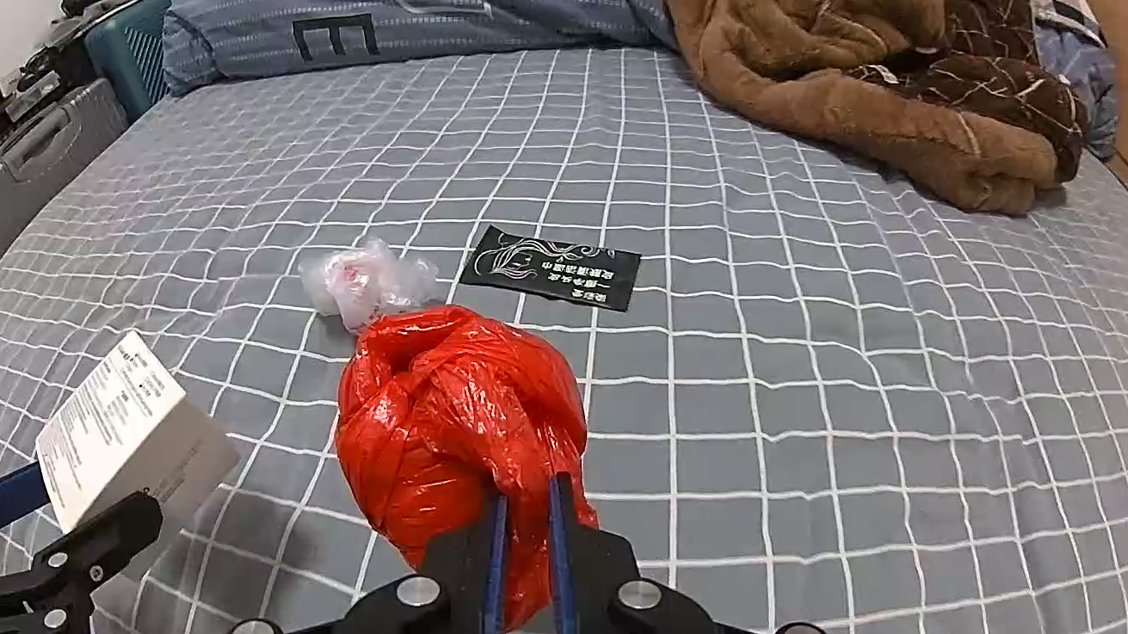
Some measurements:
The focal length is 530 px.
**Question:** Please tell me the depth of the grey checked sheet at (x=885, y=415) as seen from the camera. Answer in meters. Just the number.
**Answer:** 0.278

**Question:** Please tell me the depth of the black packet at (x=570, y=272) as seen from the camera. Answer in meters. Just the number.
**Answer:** 0.368

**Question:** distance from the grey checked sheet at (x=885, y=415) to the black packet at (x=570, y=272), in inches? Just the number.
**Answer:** 9.3

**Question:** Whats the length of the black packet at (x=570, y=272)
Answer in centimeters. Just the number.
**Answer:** 12.0

